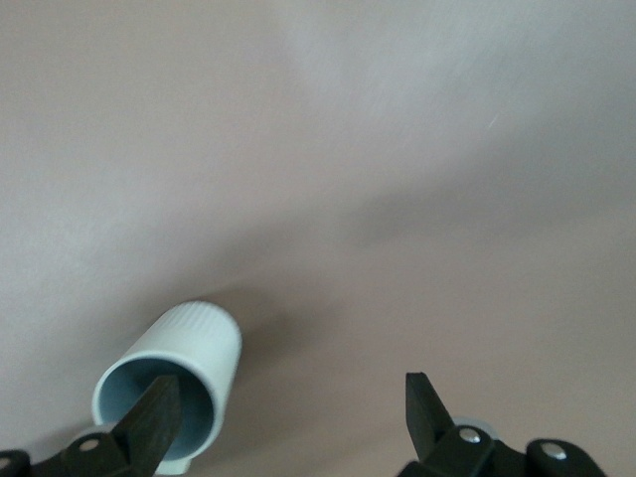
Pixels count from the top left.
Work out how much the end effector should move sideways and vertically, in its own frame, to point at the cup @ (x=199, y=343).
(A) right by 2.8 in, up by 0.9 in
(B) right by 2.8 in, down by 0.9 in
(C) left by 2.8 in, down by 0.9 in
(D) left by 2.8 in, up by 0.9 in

(C)

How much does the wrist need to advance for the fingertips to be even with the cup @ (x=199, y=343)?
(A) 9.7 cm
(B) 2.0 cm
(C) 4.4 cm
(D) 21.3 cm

(A)

